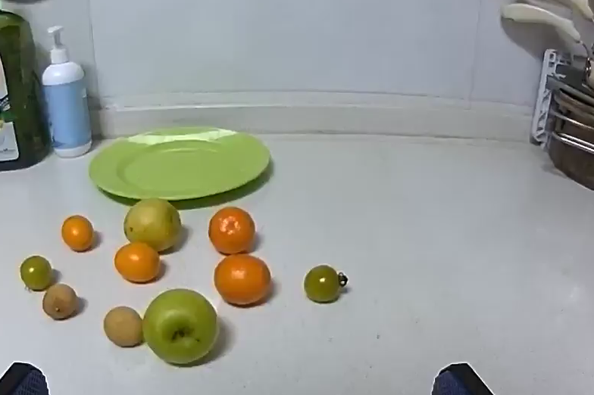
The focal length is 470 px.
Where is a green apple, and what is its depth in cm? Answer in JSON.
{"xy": [180, 319], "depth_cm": 28.9}
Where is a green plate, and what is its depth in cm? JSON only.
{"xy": [180, 162], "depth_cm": 59.6}
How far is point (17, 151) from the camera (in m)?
0.597
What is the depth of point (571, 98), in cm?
53.2
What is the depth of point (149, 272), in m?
0.378
